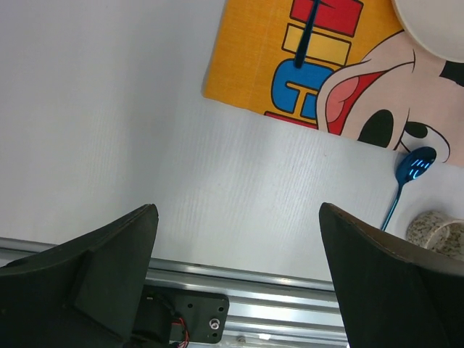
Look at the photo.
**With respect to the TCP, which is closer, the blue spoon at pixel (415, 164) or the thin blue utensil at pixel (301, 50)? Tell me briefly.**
closer: the thin blue utensil

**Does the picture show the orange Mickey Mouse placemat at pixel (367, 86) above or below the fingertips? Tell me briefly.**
The orange Mickey Mouse placemat at pixel (367, 86) appears above the fingertips in the picture.

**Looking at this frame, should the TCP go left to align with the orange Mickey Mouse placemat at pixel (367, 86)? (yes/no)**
No.

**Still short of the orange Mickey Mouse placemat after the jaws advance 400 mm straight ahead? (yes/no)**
No.

